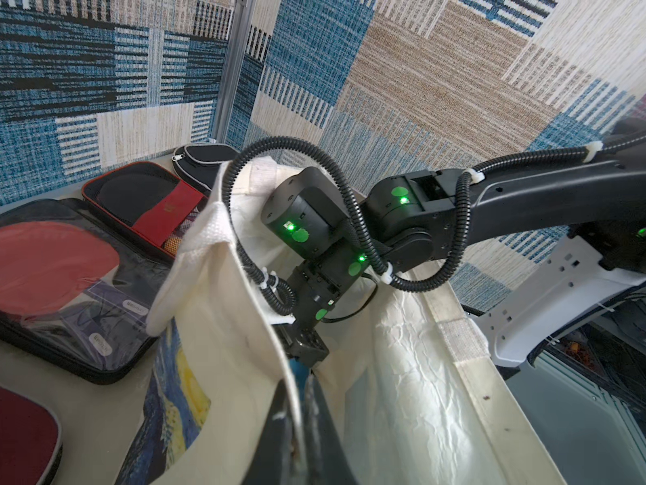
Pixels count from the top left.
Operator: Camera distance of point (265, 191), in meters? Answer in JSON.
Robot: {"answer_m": 0.236}
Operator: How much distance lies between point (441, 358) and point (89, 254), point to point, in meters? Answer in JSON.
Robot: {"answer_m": 0.461}
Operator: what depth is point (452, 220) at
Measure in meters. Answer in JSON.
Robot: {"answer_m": 0.232}
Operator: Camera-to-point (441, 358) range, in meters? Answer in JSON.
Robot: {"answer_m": 0.255}
